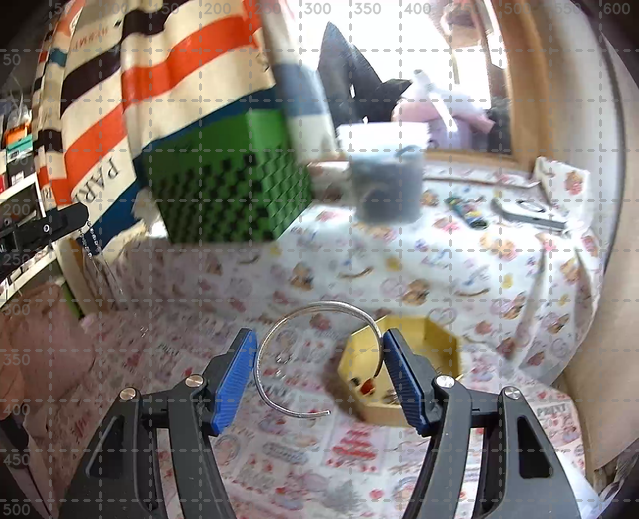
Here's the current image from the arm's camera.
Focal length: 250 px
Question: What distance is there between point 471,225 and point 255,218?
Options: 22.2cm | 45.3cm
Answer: 22.2cm

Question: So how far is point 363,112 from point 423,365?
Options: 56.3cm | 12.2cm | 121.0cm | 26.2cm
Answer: 56.3cm

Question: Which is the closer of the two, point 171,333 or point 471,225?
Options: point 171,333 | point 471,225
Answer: point 471,225

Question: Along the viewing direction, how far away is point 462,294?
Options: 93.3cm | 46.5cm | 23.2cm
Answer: 23.2cm

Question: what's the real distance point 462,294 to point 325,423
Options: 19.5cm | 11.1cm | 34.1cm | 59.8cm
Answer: 19.5cm

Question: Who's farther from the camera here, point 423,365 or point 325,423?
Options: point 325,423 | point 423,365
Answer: point 325,423

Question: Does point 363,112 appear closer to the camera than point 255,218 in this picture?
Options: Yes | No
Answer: No

